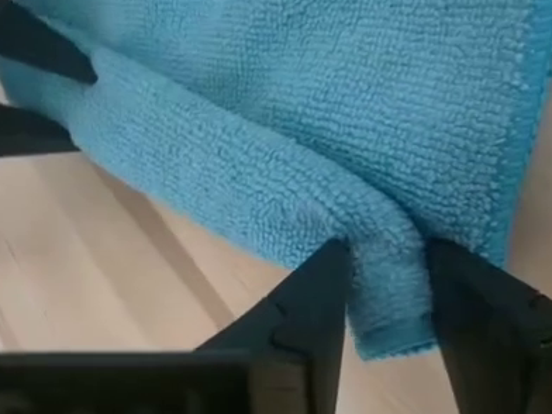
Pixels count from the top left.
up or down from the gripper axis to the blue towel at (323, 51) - Up
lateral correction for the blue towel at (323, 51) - Left
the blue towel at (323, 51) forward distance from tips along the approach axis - 23 millimetres
